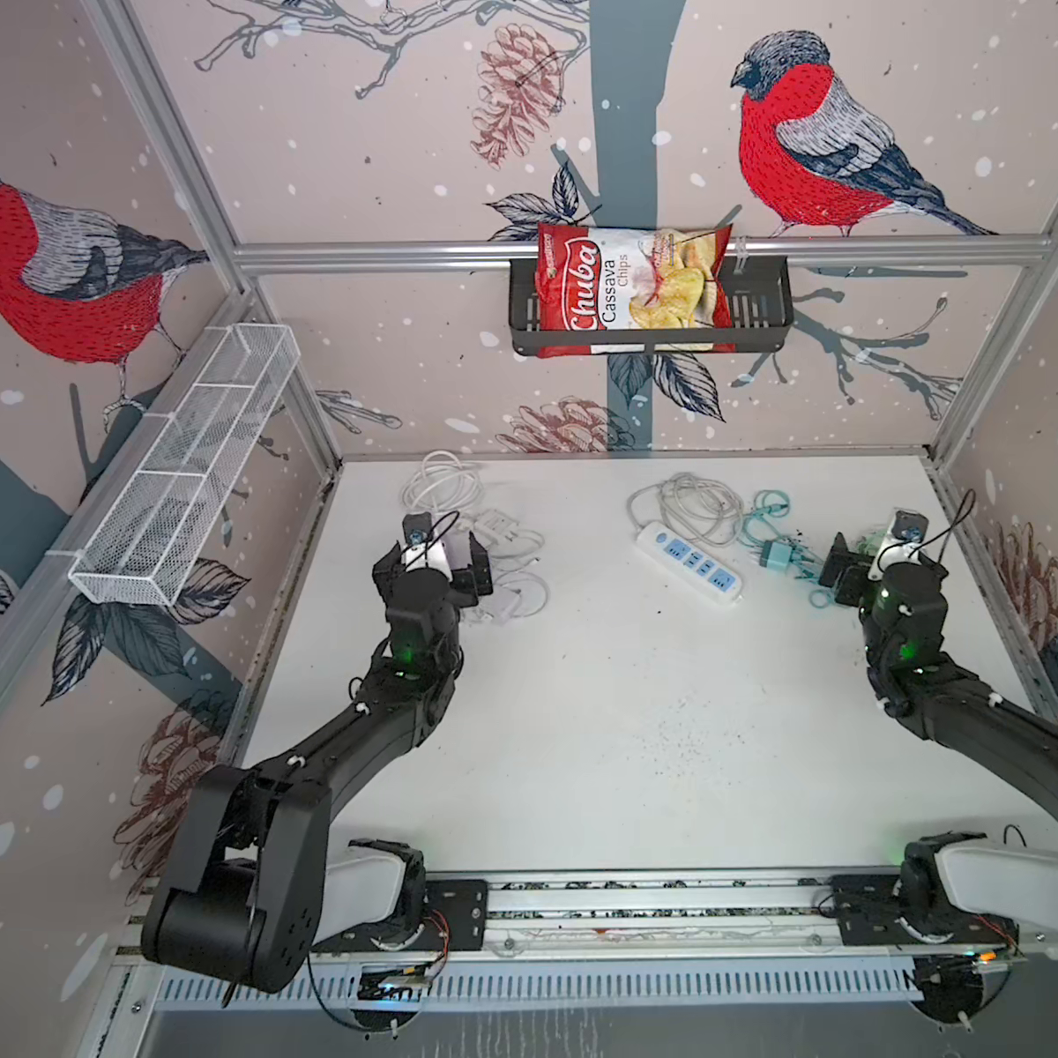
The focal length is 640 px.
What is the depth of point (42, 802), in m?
0.643
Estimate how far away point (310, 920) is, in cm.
44.6
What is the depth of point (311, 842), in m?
0.429
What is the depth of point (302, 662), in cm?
96.1
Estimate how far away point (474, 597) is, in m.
0.808
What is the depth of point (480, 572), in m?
0.810
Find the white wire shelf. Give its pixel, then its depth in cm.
(150, 535), 72.3 cm
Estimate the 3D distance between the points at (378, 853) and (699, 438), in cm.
90.0
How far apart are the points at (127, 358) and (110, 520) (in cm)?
22.4
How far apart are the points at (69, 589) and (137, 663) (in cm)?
18.5
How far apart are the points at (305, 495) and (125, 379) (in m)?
0.468
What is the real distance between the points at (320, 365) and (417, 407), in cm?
17.8
